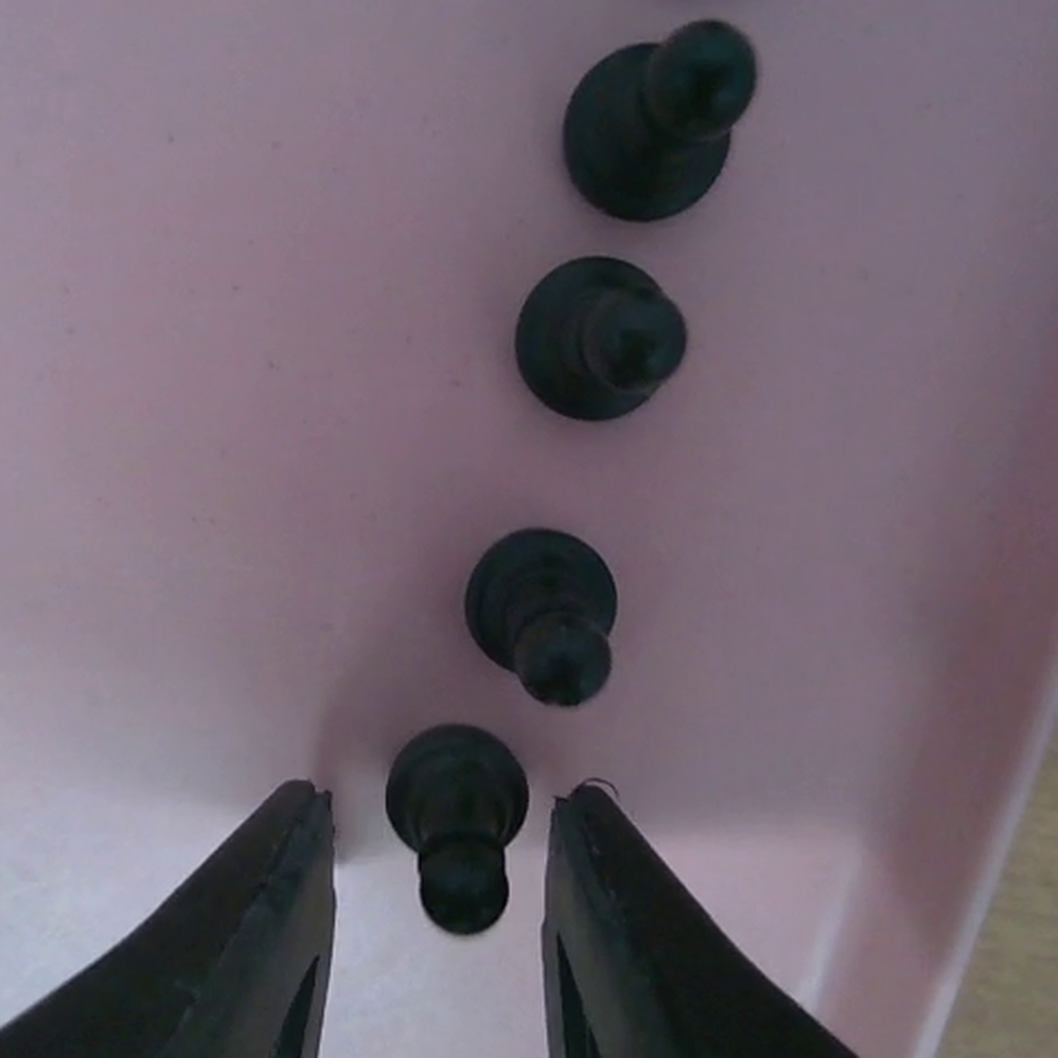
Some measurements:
the black pawn at (455, 792) width (real) (inches) = 0.5
the pink tray depth value (inches) = 3.5
